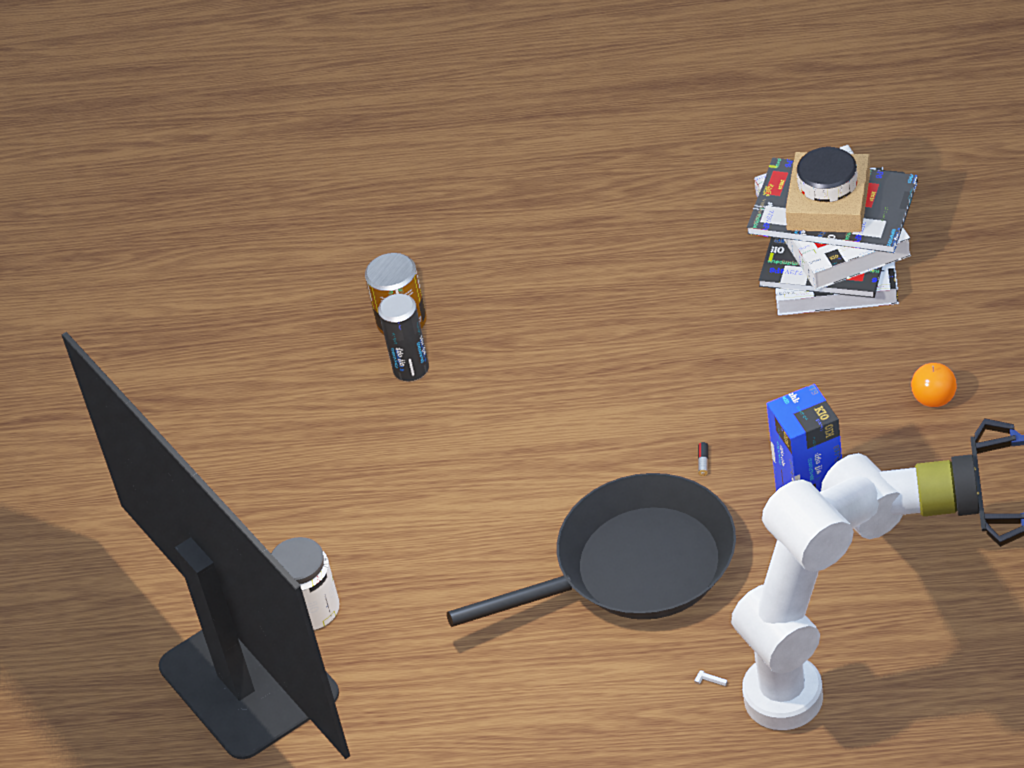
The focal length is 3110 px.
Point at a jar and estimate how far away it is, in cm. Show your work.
Pixel: (311, 577)
Edge pixels: (290, 539), (333, 617)
Span in the image = √((333 - 290)² + (617 - 539)²) = 89 px
Real span ≈ 12.3 cm
Depth = focal length × real span / span in the image = 3110 × 12.3 / 89 = 429.8 cm
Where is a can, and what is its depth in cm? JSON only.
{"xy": [403, 337], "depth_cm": 437.2}
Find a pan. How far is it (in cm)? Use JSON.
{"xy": [633, 550], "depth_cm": 417.6}
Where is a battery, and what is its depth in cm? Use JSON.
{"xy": [703, 458], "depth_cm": 425.6}
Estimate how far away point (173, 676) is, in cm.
412.8
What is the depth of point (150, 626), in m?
4.20
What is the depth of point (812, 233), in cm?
440.8
